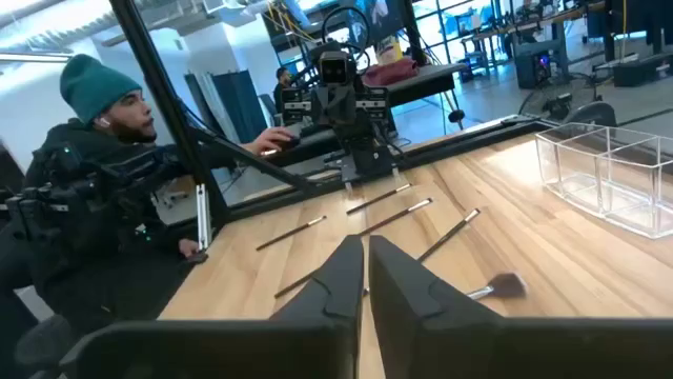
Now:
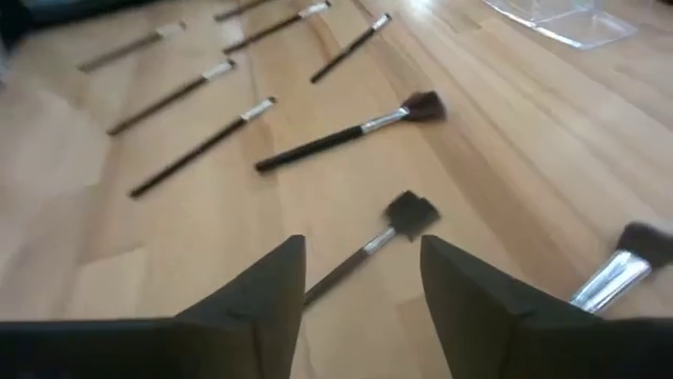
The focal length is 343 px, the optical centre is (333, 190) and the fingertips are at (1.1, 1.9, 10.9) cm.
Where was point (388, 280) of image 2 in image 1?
out of view
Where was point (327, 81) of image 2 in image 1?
[429, 262]
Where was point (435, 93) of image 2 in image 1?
[515, 275]
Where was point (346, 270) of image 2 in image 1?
out of view
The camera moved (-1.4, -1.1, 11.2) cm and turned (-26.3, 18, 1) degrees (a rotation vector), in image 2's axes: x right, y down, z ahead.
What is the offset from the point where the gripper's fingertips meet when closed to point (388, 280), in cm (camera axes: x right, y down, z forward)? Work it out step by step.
Match in image 1: out of view, so can't triangulate
Depth ~ 18.1 cm
Right of the camera = (x - centre x) * depth / focal length = (388 - 333) * 18.1 / 343 = 2.9 cm
Down from the camera = (y - centre y) * depth / focal length = (280 - 190) * 18.1 / 343 = 4.7 cm
Offset = (right, down, depth) - fingertips = (2.9, 4.7, 18.1) - (1.1, 1.9, 10.9) = (1.8, 2.8, 7.2) cm
Between the fingers? no
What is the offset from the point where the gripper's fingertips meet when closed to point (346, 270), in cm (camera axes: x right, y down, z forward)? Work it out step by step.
Match in image 1: out of view, so can't triangulate
Depth ~ 18.9 cm
Right of the camera = (x - centre x) * depth / focal length = (346 - 333) * 18.9 / 343 = 0.7 cm
Down from the camera = (y - centre y) * depth / focal length = (270 - 190) * 18.9 / 343 = 4.4 cm
Offset = (right, down, depth) - fingertips = (0.7, 4.4, 18.9) - (1.1, 1.9, 10.9) = (-0.4, 2.5, 8.0) cm
Between the fingers? no
